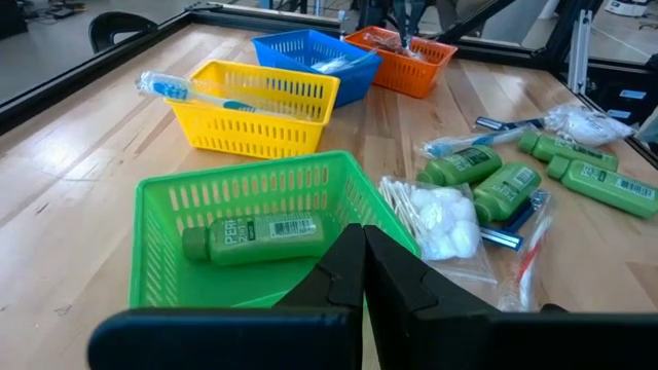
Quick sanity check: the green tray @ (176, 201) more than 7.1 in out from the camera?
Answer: yes
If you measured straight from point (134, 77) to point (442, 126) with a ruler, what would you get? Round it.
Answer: 17 in
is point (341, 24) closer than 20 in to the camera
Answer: no
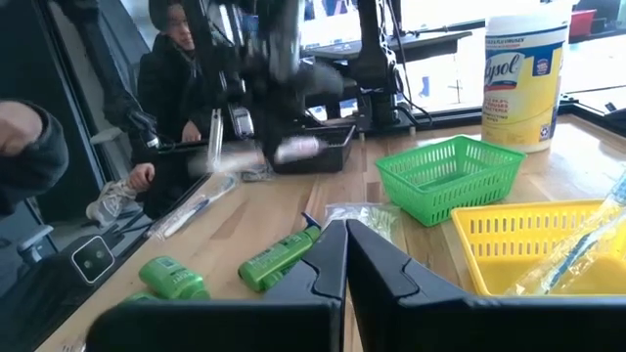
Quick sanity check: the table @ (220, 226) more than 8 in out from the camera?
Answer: yes
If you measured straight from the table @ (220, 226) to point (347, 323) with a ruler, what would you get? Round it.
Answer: 10 in
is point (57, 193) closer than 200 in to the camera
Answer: yes
